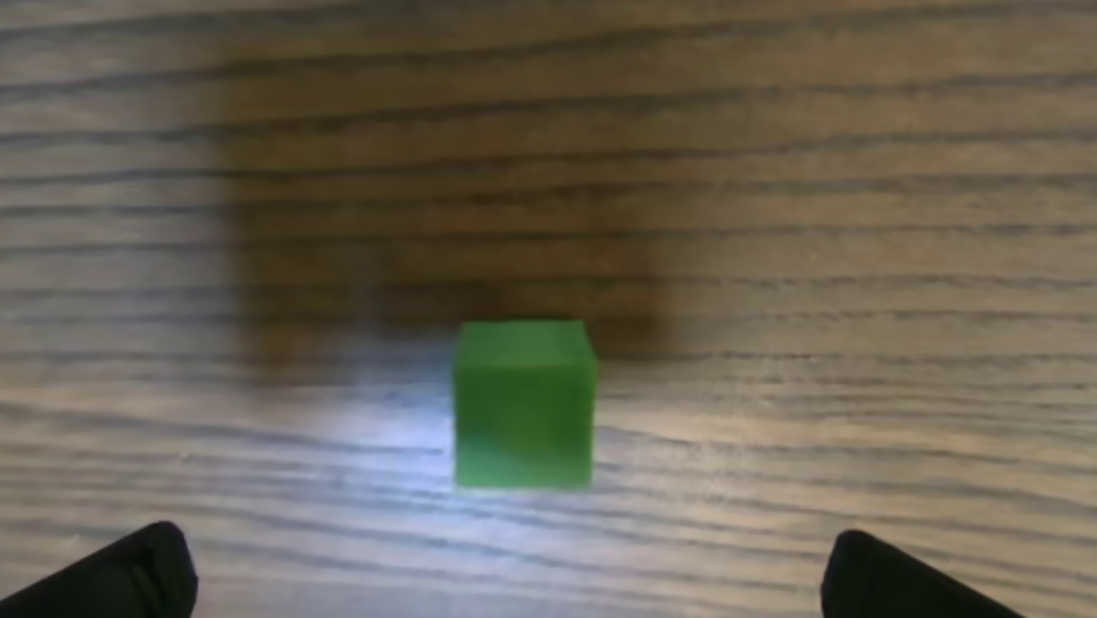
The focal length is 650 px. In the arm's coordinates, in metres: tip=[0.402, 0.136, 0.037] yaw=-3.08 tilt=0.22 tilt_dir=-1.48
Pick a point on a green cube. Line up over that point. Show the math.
Green cube: pixel (523, 405)
Spot straight below the gripper: (508, 486)
Gap right in the image ~ 0.003 m
Gap up in the image ~ 0.016 m
Image right, in the arm's axes = (cos(yaw), sin(yaw)) = (cos(-3.08), sin(-3.08)) = (-0.998, -0.062)
Image up, in the arm's axes = (-sin(yaw), cos(yaw)) = (0.062, -0.998)
Move = gap right * image right + gap up * image up = 0.003 * (-0.998, -0.062) + 0.016 * (0.062, -0.998) = (-0.002, -0.016) m
Target = tip + move = (0.402, 0.136) + (-0.002, -0.016) = (0.400, 0.120) m
Distance to move = sqrt((-0.002)**2 + (-0.016)**2) = 0.016 m
Lined up already (within 0.02 m)? 0.016 < 0.02, so yes
